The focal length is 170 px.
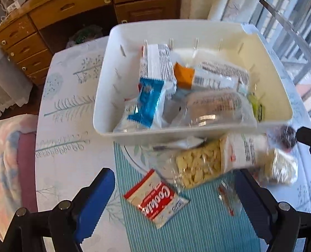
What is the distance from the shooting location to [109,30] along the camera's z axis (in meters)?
1.195

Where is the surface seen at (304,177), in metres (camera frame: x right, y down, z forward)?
(0.324, 0.116, 0.253)

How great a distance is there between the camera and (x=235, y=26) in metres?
0.305

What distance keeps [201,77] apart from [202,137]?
118mm

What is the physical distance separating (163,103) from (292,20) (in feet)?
3.660

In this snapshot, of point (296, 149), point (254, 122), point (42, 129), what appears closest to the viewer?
point (254, 122)

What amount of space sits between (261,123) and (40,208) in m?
0.461

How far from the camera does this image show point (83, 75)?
1.283 feet

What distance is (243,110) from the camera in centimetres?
22.9

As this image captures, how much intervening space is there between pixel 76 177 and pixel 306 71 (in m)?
0.658

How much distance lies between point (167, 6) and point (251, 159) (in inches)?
34.33

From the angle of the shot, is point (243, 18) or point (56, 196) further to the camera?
point (243, 18)

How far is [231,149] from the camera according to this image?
25.1cm

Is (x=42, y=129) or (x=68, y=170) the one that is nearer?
(x=68, y=170)

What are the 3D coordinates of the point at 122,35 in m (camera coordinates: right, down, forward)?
(-0.077, -0.199, 0.333)

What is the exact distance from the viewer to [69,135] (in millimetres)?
334

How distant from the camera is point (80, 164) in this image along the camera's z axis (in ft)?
1.017

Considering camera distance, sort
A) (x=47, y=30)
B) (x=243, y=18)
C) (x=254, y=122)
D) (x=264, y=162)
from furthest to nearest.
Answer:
(x=47, y=30) > (x=243, y=18) > (x=264, y=162) > (x=254, y=122)

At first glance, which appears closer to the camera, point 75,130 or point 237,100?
point 237,100

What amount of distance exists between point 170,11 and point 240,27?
645 millimetres

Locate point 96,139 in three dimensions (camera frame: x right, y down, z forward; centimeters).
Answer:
(-11.8, 2.7, 32.6)

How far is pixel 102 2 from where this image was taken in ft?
2.236

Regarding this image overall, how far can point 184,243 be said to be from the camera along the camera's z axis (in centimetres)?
24.3
